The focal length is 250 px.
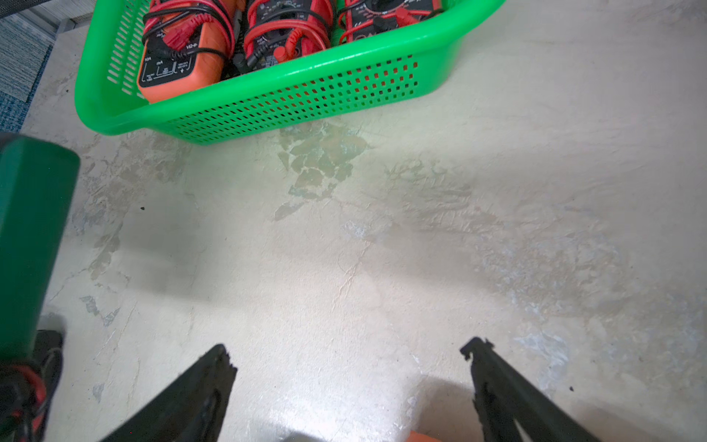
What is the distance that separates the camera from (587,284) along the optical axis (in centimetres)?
17.3

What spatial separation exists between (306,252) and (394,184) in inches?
4.03

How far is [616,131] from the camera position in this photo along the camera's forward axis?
0.189 meters

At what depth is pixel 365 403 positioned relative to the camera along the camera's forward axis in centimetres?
19.6

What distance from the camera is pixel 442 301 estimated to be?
197 mm

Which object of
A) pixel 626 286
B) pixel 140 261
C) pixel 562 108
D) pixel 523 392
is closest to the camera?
pixel 523 392

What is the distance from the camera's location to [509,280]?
187mm

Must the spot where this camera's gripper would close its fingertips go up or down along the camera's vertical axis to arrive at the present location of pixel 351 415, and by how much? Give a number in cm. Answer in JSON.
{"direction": "down", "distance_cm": 9.4}

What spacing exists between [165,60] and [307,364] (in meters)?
0.298

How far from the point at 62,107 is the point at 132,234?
1.059 ft

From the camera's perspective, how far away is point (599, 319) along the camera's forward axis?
16.7 centimetres

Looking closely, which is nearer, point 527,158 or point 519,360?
point 519,360

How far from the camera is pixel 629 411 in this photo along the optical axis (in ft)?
0.504

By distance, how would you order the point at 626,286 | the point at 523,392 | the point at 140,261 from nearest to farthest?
the point at 523,392
the point at 626,286
the point at 140,261

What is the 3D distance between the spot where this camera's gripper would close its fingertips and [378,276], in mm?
123

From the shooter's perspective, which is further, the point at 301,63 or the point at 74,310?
the point at 74,310

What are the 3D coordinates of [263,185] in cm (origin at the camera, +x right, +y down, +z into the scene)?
(-9.4, -3.5, 27.2)

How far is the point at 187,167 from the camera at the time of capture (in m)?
0.312

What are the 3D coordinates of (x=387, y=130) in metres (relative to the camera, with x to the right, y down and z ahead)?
(0.038, -0.082, 0.243)

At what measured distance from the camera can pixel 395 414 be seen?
0.188 metres

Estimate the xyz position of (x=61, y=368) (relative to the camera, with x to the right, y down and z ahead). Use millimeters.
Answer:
(-344, 166, 296)

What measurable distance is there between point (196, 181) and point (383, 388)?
0.290 meters

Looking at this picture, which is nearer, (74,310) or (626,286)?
(626,286)

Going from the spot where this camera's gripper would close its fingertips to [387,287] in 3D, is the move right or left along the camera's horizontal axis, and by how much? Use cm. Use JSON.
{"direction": "right", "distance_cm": 3.2}

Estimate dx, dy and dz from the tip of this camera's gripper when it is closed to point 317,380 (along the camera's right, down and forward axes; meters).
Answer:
(-0.027, 0.076, 0.115)

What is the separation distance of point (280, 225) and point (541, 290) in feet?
0.744

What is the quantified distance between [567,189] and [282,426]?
291 millimetres
